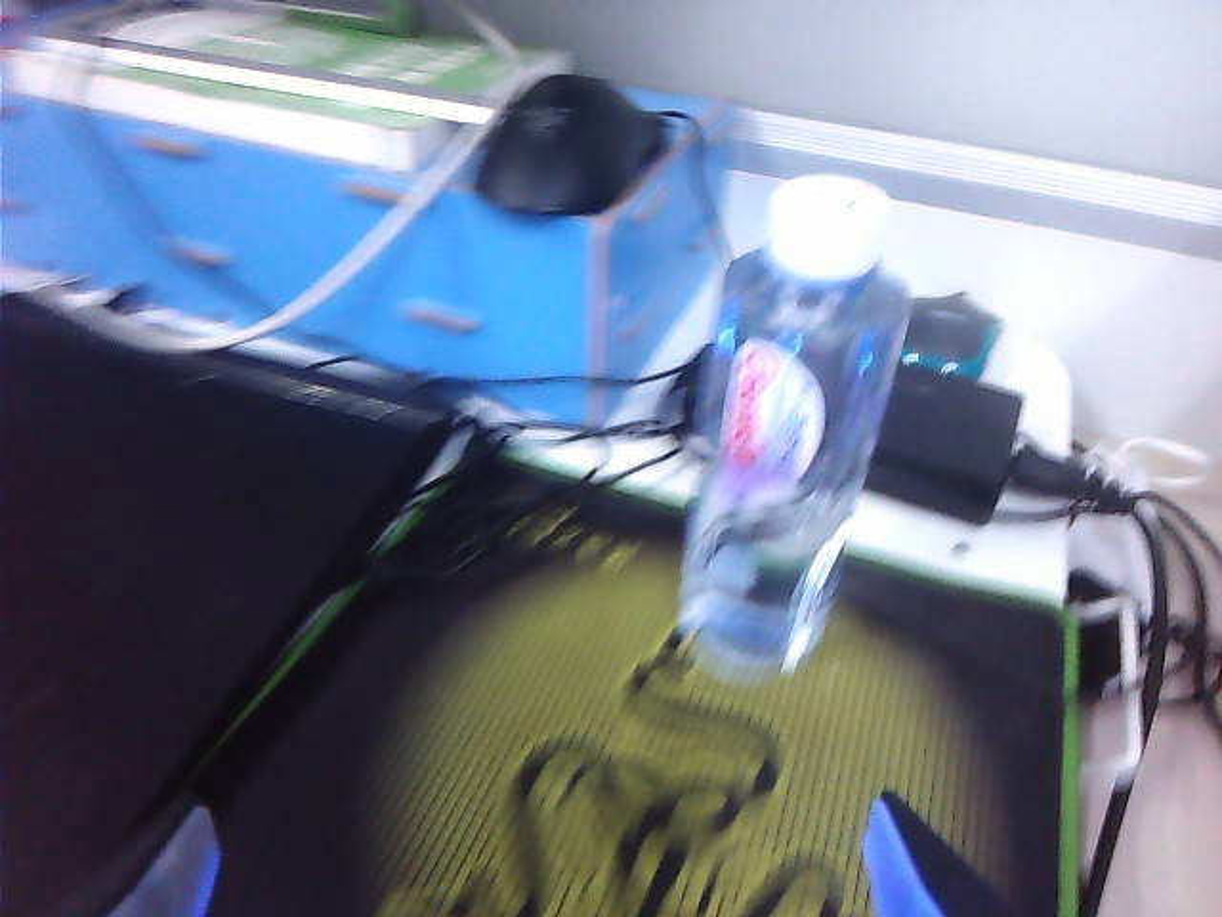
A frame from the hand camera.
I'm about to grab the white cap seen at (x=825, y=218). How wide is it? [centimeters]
Measured across, the white cap seen at (x=825, y=218) comes to 3.3 cm.

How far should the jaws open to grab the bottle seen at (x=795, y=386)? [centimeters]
The real width of the bottle seen at (x=795, y=386) is roughly 5.8 cm.

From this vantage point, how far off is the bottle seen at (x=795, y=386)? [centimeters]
In camera coordinates, the bottle seen at (x=795, y=386) has a depth of 25.3 cm.

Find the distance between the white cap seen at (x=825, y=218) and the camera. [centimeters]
The z-distance from the camera to the white cap seen at (x=825, y=218) is 24.2 cm.

